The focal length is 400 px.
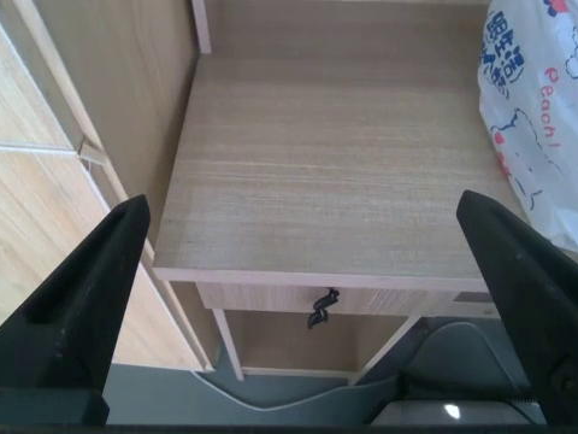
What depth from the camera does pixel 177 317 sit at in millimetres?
571

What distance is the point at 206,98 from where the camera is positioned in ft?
1.525

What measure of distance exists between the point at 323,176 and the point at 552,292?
32.5cm

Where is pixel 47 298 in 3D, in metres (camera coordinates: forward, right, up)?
(0.083, -0.053, -0.018)

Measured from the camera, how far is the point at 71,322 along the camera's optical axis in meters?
0.078

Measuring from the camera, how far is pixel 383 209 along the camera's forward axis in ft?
1.283

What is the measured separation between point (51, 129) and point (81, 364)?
0.234 metres

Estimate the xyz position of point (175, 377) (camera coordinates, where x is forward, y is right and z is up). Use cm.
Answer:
(91.4, -27.0, -38.0)

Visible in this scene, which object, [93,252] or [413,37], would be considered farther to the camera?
[413,37]

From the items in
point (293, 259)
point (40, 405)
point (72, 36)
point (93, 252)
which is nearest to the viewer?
point (40, 405)

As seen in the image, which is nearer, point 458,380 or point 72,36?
point 72,36

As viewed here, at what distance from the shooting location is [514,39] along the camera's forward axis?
407 mm

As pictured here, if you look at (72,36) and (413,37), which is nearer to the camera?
(72,36)

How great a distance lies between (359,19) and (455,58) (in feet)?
0.466

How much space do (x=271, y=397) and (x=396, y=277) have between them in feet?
2.197

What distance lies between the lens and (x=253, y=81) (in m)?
0.485

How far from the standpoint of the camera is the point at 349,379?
898 mm

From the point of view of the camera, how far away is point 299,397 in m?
0.904

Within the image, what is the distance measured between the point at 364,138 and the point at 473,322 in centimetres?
77.4

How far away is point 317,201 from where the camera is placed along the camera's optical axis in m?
0.392

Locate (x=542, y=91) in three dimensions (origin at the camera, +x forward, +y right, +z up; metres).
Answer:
(0.364, 0.219, 0.109)

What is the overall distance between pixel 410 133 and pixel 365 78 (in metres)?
0.099

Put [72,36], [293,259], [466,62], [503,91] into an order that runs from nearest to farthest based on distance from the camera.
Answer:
[72,36] < [293,259] < [503,91] < [466,62]
